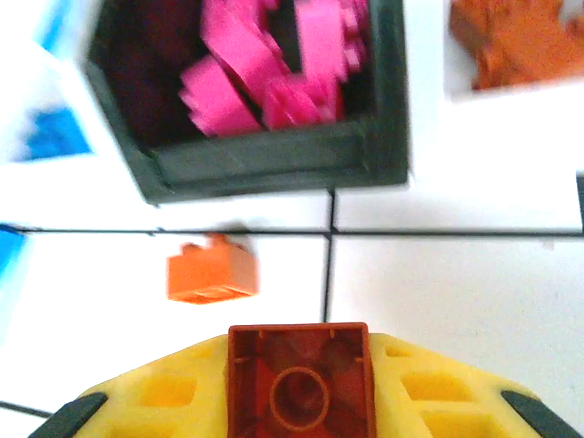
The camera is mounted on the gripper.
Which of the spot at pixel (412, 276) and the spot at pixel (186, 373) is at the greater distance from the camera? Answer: the spot at pixel (412, 276)
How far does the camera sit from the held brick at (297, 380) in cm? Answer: 9.2 cm
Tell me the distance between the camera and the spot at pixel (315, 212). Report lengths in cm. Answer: 17.4 cm
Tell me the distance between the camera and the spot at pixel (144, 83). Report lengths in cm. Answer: 16.1 cm
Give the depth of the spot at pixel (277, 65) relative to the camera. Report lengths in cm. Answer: 17.8 cm
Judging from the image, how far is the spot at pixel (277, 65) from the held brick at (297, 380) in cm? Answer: 14.7 cm
